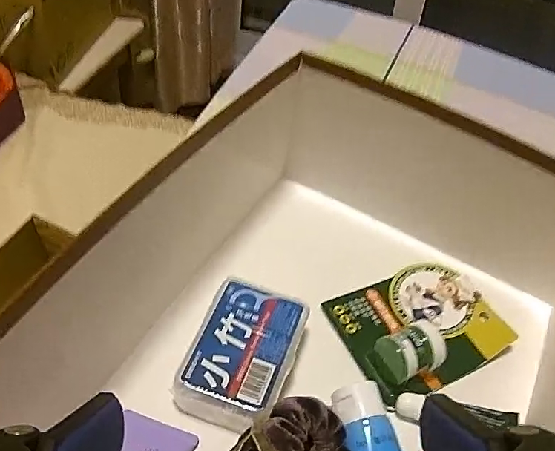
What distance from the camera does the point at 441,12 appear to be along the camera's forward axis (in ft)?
7.685

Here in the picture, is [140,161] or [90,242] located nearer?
[90,242]

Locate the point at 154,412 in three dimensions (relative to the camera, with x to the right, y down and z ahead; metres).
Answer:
(-0.071, 0.107, 0.303)

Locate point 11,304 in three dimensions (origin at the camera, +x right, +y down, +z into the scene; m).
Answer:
(-0.110, 0.031, 0.208)

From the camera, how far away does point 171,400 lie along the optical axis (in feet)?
1.015

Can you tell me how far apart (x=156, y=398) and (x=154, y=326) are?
5.1cm

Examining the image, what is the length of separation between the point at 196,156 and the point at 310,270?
12.8 centimetres

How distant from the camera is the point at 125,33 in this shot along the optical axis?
4.238 ft

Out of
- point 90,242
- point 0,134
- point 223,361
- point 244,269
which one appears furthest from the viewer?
point 0,134

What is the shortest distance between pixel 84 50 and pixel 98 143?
412 millimetres

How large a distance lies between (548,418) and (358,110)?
0.237 meters

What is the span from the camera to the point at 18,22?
3.052 ft

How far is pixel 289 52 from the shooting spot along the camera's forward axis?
601 mm

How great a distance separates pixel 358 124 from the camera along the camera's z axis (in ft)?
1.267

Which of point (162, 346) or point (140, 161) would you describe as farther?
point (140, 161)

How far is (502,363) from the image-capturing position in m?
0.350

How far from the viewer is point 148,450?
276 millimetres

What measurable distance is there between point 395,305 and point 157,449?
18.8 centimetres

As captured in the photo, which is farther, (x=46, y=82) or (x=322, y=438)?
(x=46, y=82)

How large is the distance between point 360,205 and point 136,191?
8.40 inches

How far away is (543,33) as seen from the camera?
88.89 inches

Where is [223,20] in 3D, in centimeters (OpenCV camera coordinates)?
(-17.9, -69.2, 177.1)

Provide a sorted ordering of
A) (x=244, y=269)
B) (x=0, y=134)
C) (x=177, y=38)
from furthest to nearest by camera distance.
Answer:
(x=177, y=38) → (x=0, y=134) → (x=244, y=269)
